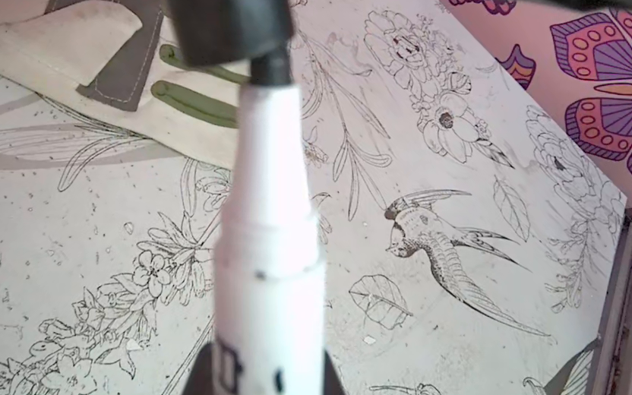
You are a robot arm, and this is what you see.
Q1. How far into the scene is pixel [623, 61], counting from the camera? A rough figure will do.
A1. 23 in.

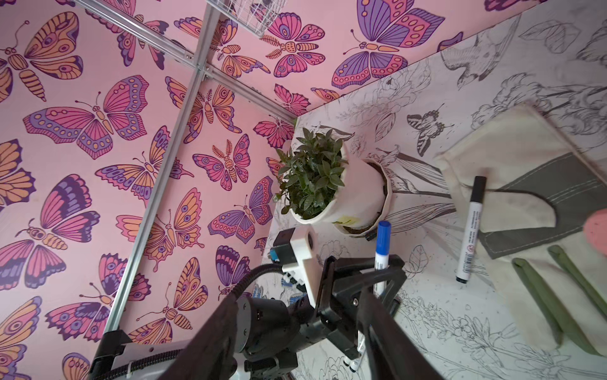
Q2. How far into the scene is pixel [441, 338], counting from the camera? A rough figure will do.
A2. 12 in.

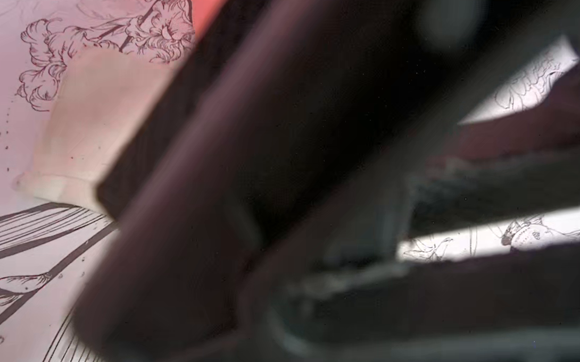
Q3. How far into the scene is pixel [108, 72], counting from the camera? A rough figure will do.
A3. 12 in.

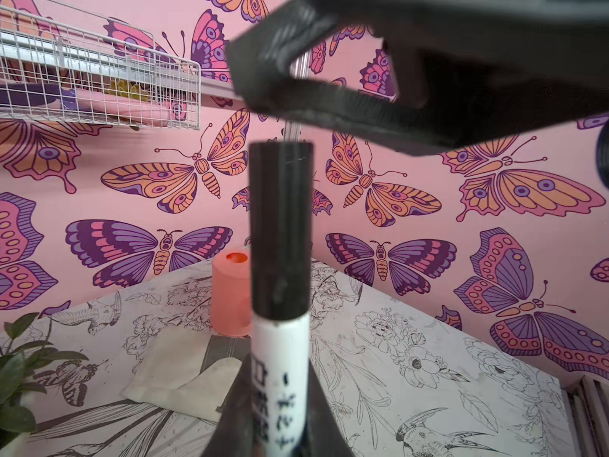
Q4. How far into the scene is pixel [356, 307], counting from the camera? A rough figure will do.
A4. 23 in.

